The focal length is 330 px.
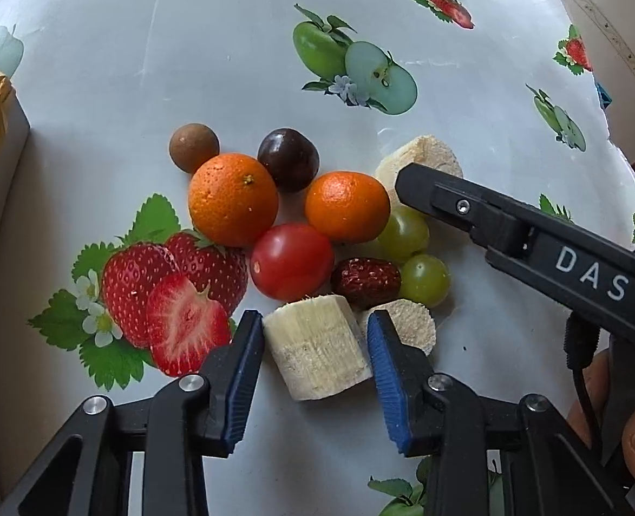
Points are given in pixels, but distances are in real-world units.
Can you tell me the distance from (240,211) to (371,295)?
0.205 ft

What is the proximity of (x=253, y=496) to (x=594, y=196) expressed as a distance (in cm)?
36.9

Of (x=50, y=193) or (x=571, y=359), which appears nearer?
(x=571, y=359)

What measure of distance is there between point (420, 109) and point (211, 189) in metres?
0.16

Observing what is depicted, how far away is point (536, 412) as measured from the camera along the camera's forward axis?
0.209ft

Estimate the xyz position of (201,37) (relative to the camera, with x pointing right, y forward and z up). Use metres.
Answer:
(-0.063, 0.144, 0.118)

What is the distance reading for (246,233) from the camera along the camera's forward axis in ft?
0.40

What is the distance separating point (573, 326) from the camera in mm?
80

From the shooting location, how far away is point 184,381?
3.18 inches

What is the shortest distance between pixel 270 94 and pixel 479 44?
0.25m

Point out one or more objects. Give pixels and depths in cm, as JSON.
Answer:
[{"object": "brown longan", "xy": [194, 147], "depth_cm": 12.5}, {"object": "dark plum", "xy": [288, 159], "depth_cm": 13.4}, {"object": "red date", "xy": [365, 283], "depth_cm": 13.6}]

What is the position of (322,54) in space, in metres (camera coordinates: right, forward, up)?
(0.003, 0.174, 0.122)

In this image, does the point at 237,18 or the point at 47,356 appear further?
the point at 237,18

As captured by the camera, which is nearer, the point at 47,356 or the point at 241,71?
the point at 47,356

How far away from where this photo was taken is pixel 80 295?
0.355ft

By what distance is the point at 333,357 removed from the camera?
0.346ft

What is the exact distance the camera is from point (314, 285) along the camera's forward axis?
0.407 feet

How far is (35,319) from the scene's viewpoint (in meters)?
0.10
